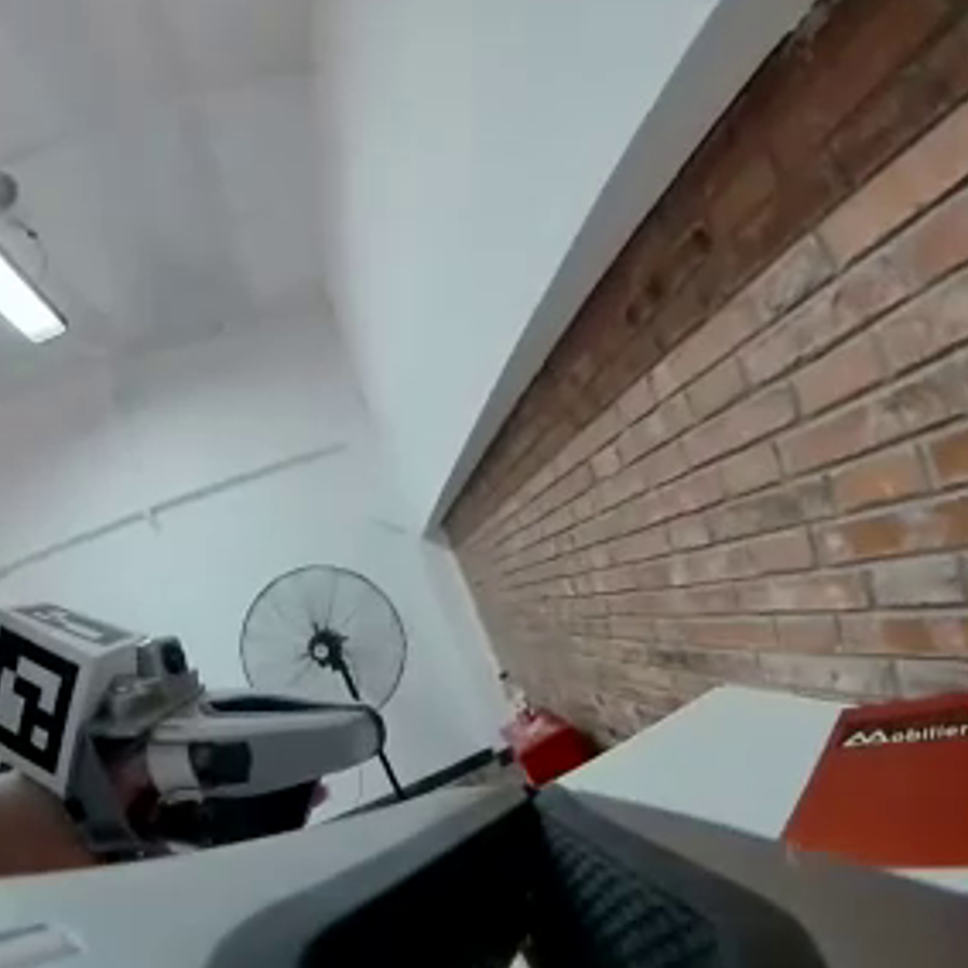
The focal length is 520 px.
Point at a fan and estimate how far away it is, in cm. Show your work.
Pixel: (316, 627)
Opposite edges: (244, 620), (406, 643)
Apparent size = sqrt((406 - 244)^2 + (643 - 620)^2) = 164 px
True size ≈ 79.9 cm
Depth = focal length * true size / apparent size = 520 * 79.9 / 164 = 253.3 cm
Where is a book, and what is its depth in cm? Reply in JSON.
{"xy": [904, 791], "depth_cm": 36.5}
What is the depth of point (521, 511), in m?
1.592
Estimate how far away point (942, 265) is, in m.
0.345
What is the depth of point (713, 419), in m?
0.694
